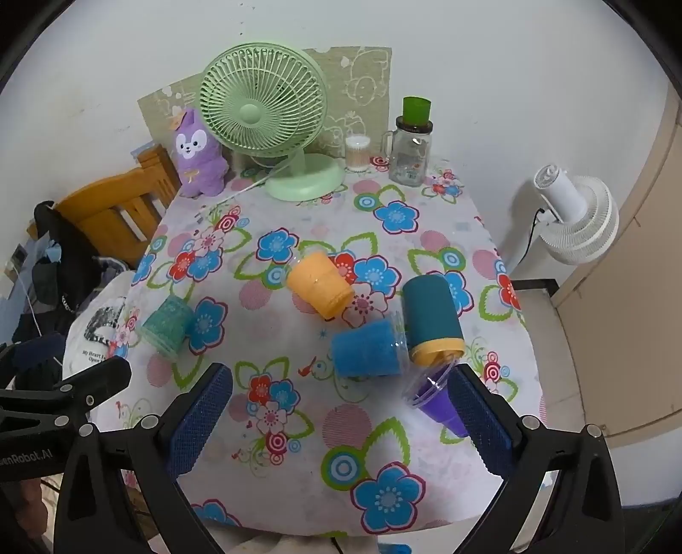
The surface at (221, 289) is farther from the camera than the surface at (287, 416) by 10.5 centimeters.
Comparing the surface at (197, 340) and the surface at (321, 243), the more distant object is the surface at (321, 243).
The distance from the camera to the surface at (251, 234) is 45.7 centimeters.
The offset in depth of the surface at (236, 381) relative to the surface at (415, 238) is -11.3 centimeters.
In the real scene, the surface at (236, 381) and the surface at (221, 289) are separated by 15.5 centimeters, point to point.
